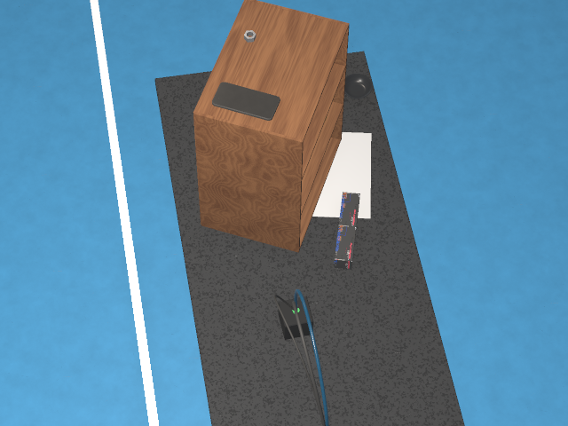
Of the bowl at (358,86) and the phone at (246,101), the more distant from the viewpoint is the bowl.
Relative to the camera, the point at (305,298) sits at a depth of 12.1 feet.
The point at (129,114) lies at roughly 17.1 feet from the camera.
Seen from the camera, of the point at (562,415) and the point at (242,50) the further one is the point at (562,415).
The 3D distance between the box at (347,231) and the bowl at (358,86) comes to 1.7 feet.
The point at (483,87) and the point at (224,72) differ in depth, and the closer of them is the point at (224,72).
